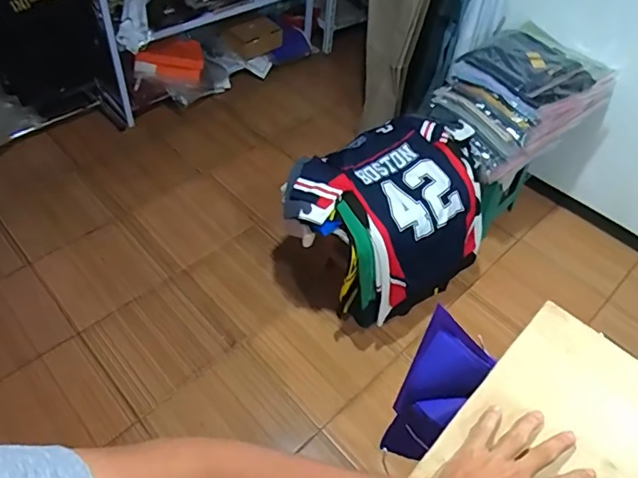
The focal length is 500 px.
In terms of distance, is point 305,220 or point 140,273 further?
point 140,273

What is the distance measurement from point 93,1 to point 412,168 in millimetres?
1464

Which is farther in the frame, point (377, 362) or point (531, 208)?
point (531, 208)

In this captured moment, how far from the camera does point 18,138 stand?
7.016 feet

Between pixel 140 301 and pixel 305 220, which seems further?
pixel 140 301

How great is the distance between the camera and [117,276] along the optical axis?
1786 mm

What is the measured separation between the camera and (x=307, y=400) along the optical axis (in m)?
1.633

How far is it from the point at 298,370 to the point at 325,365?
3.62 inches

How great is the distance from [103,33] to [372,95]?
3.963 feet

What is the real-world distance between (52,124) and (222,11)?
957 millimetres

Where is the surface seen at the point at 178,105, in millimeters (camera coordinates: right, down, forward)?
(-694, -658, 2409)

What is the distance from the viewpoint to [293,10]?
8.700 ft

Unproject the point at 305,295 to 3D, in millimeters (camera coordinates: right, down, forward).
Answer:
(-54, 223, 2011)

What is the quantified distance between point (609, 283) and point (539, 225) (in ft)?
1.136

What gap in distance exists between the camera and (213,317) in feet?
5.766

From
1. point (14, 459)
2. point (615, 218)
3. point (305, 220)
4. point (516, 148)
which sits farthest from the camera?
point (615, 218)

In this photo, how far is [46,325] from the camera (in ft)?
5.447

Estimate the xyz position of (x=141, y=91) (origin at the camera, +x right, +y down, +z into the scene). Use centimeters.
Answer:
(-82.7, -68.7, 227.6)

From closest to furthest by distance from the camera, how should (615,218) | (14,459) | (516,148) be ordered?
1. (14,459)
2. (516,148)
3. (615,218)

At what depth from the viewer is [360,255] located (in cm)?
143.3

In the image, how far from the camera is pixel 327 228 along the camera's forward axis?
1450 millimetres

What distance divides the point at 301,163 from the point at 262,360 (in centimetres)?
67.6

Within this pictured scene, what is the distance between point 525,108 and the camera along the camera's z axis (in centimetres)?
161.4
